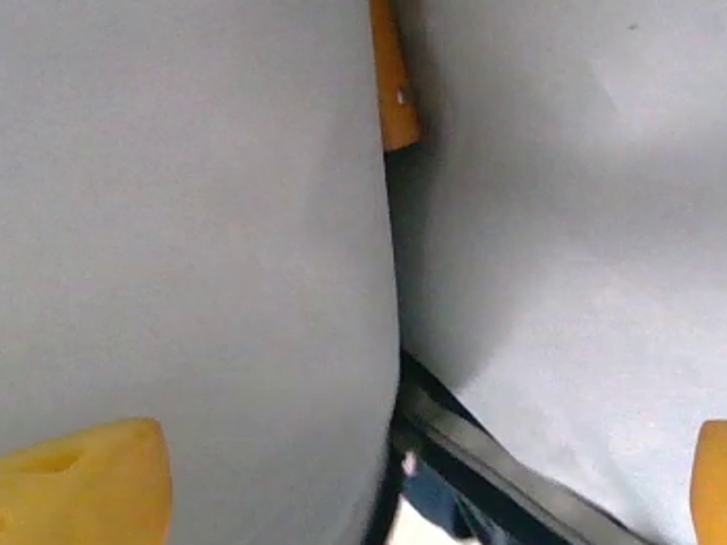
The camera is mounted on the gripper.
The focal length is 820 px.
Operator: How far is the thin orange strip located at (388, 44) from the end effector fingertips? Answer in millimetres. Format: JSON
Robot: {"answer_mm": 148}
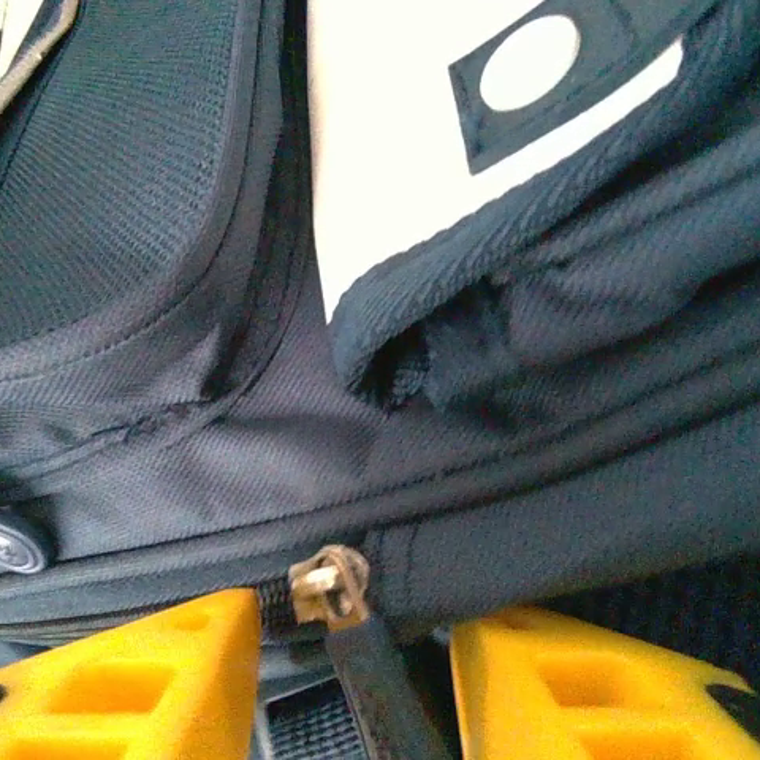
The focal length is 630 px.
Operator: How far is the metal zip slider located at (328, 583) from the end effector fingertips? Answer in millimetres. Format: JSON
Robot: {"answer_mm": 14}
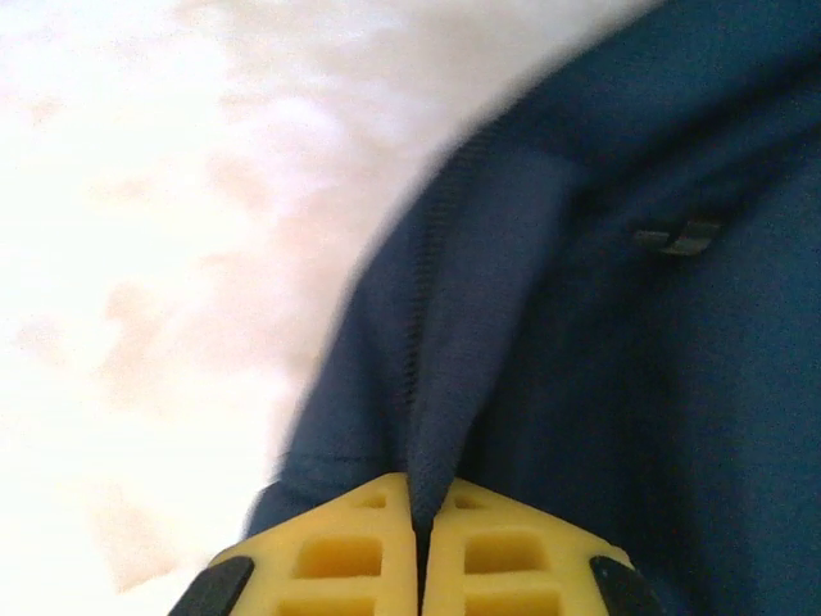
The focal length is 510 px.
Operator: How far is the navy cloth located at (642, 385) from the end effector fingertips? Answer in millimetres. Format: JSON
Robot: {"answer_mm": 82}
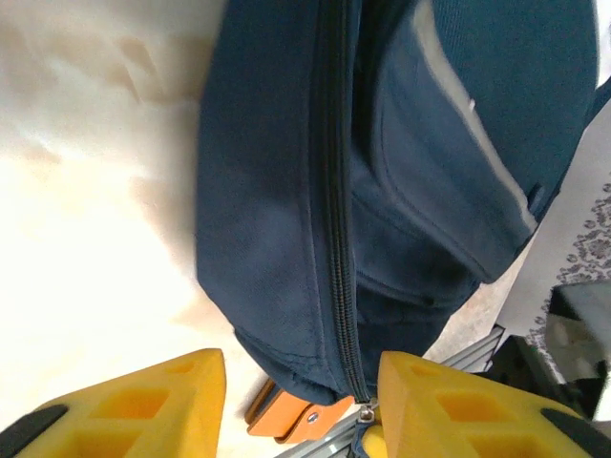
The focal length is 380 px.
Operator: How far is the zipper track located at (336, 239) from the end effector fingertips? Answer in millimetres. Format: JSON
Robot: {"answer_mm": 40}
